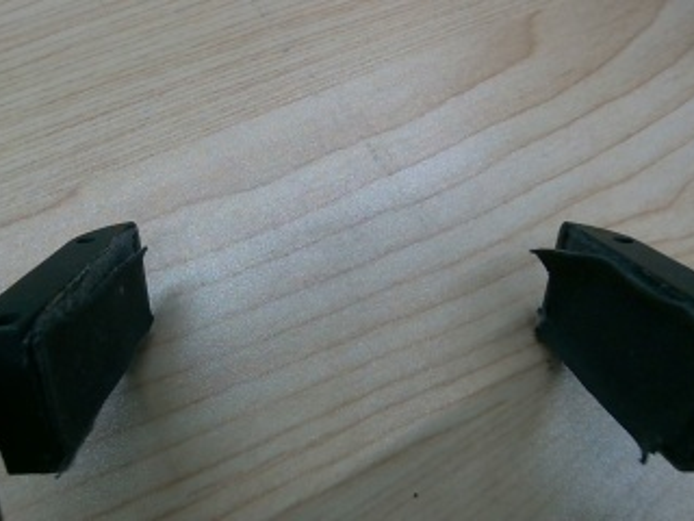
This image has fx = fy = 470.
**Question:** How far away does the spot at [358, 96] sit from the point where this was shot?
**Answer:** 4.9 inches

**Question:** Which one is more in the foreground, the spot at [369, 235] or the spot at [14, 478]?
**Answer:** The spot at [14, 478]

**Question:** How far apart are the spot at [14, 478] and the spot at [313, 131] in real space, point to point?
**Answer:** 3.8 inches

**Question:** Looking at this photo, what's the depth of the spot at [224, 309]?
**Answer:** 3.9 inches

